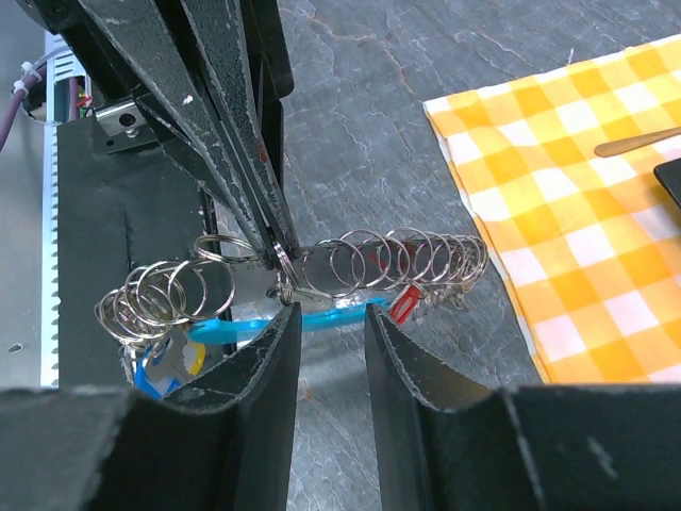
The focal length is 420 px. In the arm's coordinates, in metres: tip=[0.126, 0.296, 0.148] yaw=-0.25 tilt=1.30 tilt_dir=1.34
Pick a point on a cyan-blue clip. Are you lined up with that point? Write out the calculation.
Cyan-blue clip: at (214, 330)
Where the gripper would land if lowered straight down: (348, 374)
Offset right in the image: about -0.052 m
Offset up in the image: about 0.001 m
Image right, in the arm's axes = (cos(yaw), sin(yaw)) = (cos(-0.25), sin(-0.25)) = (0.969, -0.247)
Image up, in the arm's axes = (-sin(yaw), cos(yaw)) = (0.247, 0.969)
Move = offset right * image right + offset up * image up = -0.052 * (0.969, -0.247) + 0.001 * (0.247, 0.969) = (-0.050, 0.014) m
Target = tip + move = (0.126, 0.296) + (-0.050, 0.014) = (0.076, 0.310) m
Length of the move = sqrt((-0.050)^2 + 0.014^2) = 0.052 m
Lined up (within 0.02 m)? 0.052 >= 0.02, so no
